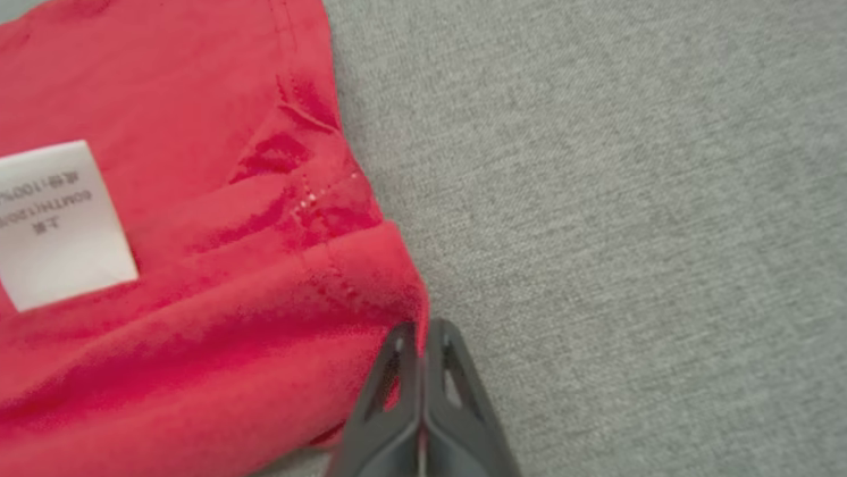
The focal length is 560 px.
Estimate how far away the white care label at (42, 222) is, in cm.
12.5
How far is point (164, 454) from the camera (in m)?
0.11
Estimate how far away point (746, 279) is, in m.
0.11
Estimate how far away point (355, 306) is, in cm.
11.6
